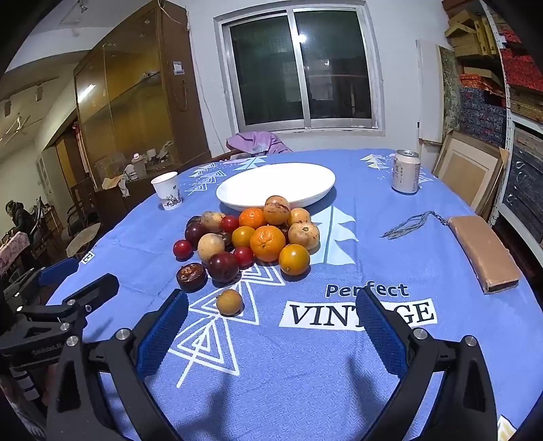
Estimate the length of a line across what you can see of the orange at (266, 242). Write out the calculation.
True span ≈ 4.7 cm
Opposite edges: (258, 258), (276, 227)
Span in pixels = √((276 - 258)² + (258 - 227)²) = 36 px
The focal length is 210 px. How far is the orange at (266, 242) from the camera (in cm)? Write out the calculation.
Distance = focal length × true span / span in pixels = 210 × 4.7 / 36 = 27.4 cm
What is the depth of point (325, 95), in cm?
131.7
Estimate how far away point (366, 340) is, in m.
0.162
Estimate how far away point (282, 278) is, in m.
0.255
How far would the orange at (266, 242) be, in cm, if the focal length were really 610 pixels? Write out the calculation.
Distance = focal length × true span / span in pixels = 610 × 4.7 / 36 = 79.6 cm
